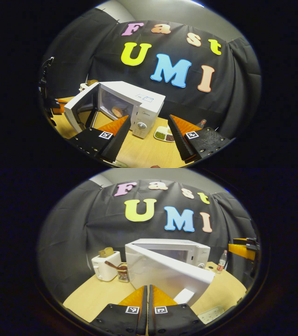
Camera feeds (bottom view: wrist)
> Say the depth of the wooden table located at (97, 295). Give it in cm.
Roughly 27.5 cm.
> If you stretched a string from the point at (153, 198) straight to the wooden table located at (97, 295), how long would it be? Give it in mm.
Roughly 1079 mm.
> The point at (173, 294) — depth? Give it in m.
Roughly 0.124 m.
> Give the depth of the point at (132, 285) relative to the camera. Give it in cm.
Roughly 41.1 cm.
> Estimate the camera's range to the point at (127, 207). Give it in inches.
Roughly 25.0 in.
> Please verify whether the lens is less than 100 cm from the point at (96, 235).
Yes.
